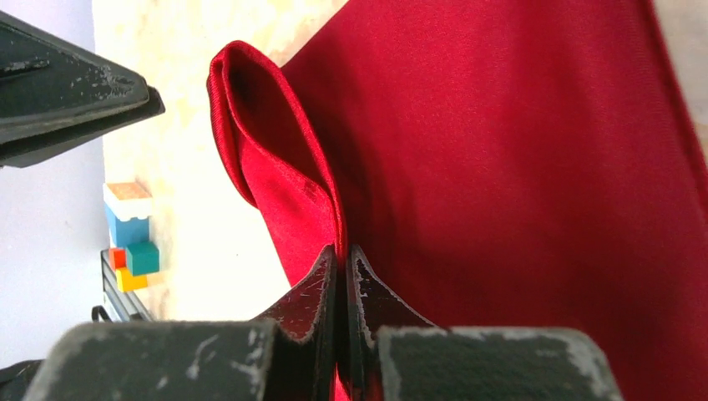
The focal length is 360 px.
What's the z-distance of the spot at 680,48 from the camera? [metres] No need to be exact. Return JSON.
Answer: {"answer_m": 0.08}
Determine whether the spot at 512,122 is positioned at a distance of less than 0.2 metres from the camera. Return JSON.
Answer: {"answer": true}
